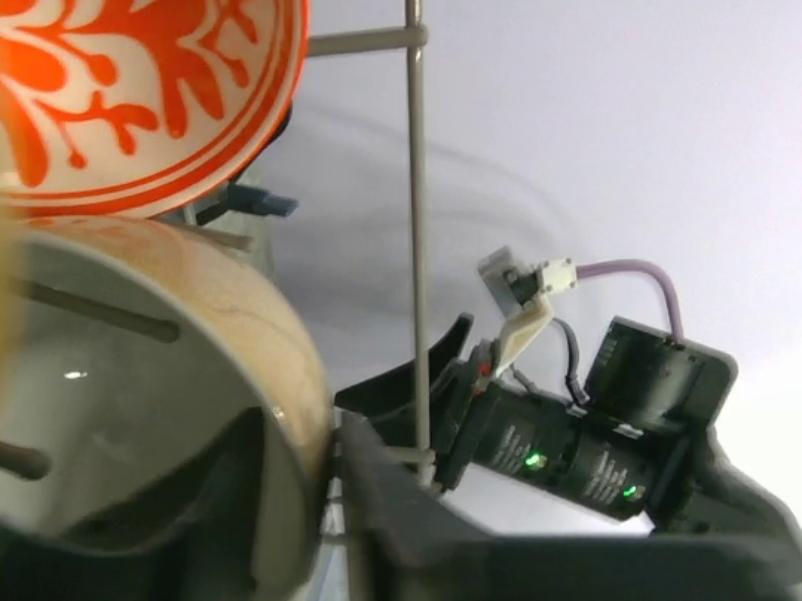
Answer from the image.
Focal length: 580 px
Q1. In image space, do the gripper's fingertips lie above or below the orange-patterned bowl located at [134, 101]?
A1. Below.

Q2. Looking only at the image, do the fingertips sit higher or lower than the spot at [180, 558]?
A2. Higher.

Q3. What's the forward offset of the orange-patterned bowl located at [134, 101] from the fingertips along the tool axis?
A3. 61 mm.

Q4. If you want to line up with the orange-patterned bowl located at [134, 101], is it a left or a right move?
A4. Left.

